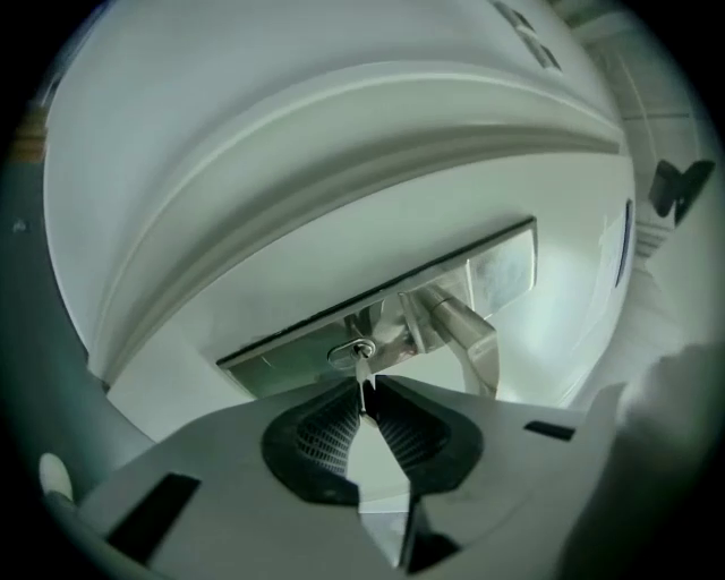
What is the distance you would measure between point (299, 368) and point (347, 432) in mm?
66

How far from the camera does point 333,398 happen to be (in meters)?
0.08

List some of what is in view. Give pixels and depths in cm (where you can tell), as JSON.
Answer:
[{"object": "lock", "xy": [348, 351], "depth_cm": 12.9}, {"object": "handle", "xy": [459, 327]}, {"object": "metal plate", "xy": [276, 349]}, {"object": "key", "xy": [363, 375]}]

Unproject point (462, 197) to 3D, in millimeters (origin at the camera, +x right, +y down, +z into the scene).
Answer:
(65, -62, 97)

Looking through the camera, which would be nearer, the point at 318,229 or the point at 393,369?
the point at 318,229

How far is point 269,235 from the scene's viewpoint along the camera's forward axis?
3.70 inches

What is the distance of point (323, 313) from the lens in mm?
115

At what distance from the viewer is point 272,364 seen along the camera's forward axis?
0.12 m

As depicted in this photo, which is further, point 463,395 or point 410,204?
point 410,204

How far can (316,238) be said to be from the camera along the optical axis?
96 mm

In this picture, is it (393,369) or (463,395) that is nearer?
(463,395)

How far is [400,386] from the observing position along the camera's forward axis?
3.29 inches

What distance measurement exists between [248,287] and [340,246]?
0.07 meters

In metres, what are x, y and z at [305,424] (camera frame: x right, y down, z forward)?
(-0.023, 0.052, 0.054)

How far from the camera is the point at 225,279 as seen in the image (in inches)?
3.76

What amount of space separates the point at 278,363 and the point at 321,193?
12.7cm

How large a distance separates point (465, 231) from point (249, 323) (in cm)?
16.9

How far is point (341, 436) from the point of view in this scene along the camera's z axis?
0.262 feet
